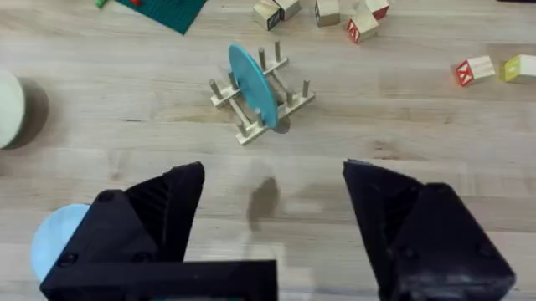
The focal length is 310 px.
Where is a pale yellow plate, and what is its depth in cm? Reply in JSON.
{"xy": [12, 93], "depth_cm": 46.5}
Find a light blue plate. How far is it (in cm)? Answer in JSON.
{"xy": [248, 73], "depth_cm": 37.2}
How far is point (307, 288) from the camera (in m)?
0.40
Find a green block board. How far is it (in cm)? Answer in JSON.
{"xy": [173, 12], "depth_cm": 48.7}
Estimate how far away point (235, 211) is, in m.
0.42
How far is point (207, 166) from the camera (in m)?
0.44
